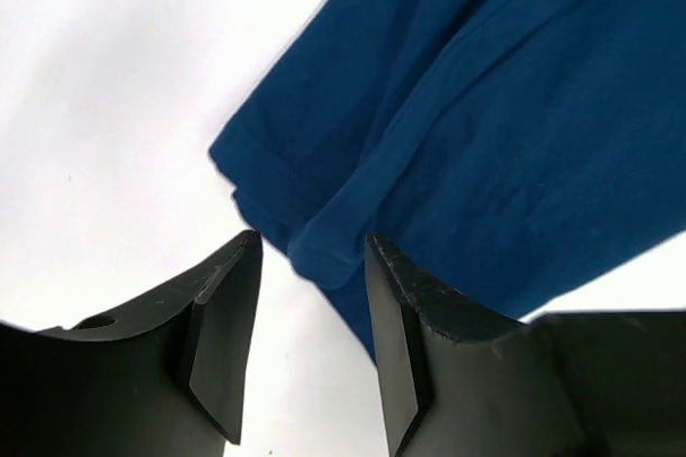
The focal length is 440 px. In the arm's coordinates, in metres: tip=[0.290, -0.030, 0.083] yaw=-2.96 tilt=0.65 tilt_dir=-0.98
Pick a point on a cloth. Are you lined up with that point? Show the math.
Cloth: at (476, 106)
Where the gripper would land if it went straight down: (353, 187)
Error right in the image ≈ 0.051 m
Error up in the image ≈ 0.038 m
Image right, in the arm's axes = (cos(yaw), sin(yaw)) = (cos(-2.96), sin(-2.96)) = (-0.984, -0.181)
Image up, in the arm's axes = (-sin(yaw), cos(yaw)) = (0.181, -0.984)
Move = error right × image right + error up × image up = 0.051 × (-0.984, -0.181) + 0.038 × (0.181, -0.984) = (-0.043, -0.047) m
Target = tip + move = (0.290, -0.030) + (-0.043, -0.047) = (0.247, -0.077) m
Length of the move = √((-0.043)² + (-0.047)²) = 0.064 m
Lined up (within 0.02 m)? 0.064 ≥ 0.02, so no
